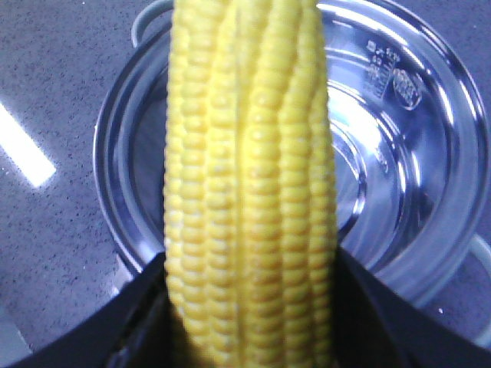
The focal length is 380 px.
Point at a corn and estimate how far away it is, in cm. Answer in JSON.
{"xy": [249, 195], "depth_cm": 8.9}
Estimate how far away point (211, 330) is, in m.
0.087
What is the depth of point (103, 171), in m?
0.235
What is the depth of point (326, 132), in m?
0.098
